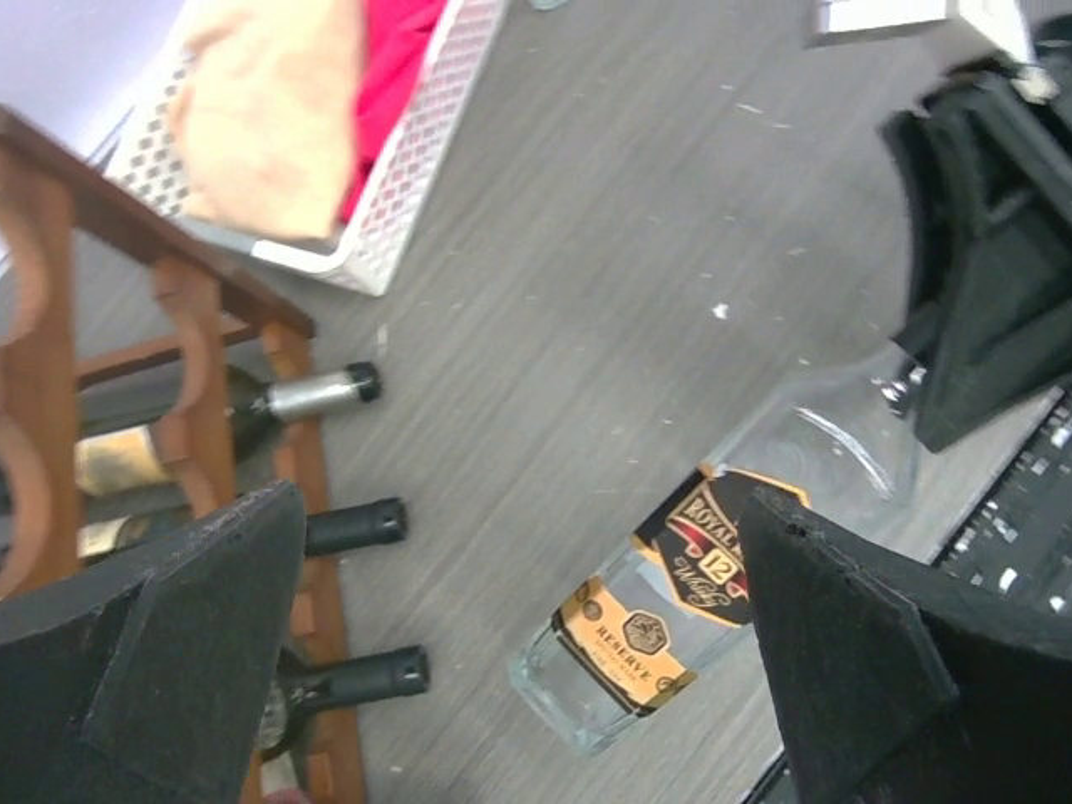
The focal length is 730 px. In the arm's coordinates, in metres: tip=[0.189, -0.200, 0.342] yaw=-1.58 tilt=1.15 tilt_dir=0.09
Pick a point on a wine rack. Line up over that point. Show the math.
Wine rack: pixel (15, 180)
Going straight down, the gripper lands at: (607, 551)
Offset right in the picture ≈ -0.233 m
Offset up in the picture ≈ 0.149 m
Picture right, in the arm's axes = (cos(yaw), sin(yaw)) = (cos(-1.58), sin(-1.58)) = (-0.009, -1.000)
Picture up, in the arm's axes = (-sin(yaw), cos(yaw)) = (1.000, -0.009)
Move = offset right × picture right + offset up × picture up = -0.233 × (-0.009, -1.000) + 0.149 × (1.000, -0.009) = (0.151, 0.232) m
Goal = tip + move = (0.189, -0.200) + (0.151, 0.232) = (0.340, 0.032) m
Distance to move = √(0.151² + 0.232²) = 0.277 m
Already lined up (within 0.02 m)? 0.277 ≥ 0.02, so no
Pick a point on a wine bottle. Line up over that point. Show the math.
Wine bottle: pixel (360, 526)
Going straight down, the gripper lands at: (607, 551)
Offset right in the picture ≈ -0.167 m
Offset up in the picture ≈ 0.024 m
Picture right, in the arm's axes = (cos(yaw), sin(yaw)) = (cos(-1.58), sin(-1.58)) = (-0.009, -1.000)
Picture up, in the arm's axes = (-sin(yaw), cos(yaw)) = (1.000, -0.009)
Move = offset right × picture right + offset up × picture up = -0.167 × (-0.009, -1.000) + 0.024 × (1.000, -0.009) = (0.026, 0.167) m
Goal = tip + move = (0.189, -0.200) + (0.026, 0.167) = (0.215, -0.033) m
Distance to move = √(0.026² + 0.167²) = 0.169 m
Already lined up (within 0.02 m)? 0.169 ≥ 0.02, so no
